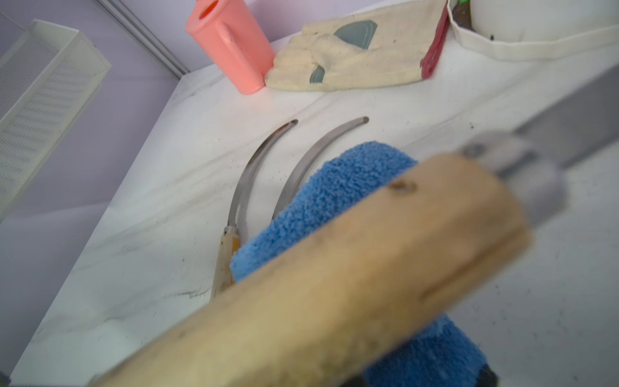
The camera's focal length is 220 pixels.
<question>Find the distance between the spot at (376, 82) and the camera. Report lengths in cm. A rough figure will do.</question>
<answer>25 centimetres</answer>
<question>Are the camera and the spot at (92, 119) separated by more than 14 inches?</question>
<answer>yes</answer>
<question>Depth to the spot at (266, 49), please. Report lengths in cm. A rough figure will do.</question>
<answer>36 centimetres</answer>
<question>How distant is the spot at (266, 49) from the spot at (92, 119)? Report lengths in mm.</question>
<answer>448 millimetres</answer>
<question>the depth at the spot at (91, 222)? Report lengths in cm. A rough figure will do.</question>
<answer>50 centimetres</answer>
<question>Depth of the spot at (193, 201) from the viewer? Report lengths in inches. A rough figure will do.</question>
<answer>13 inches</answer>
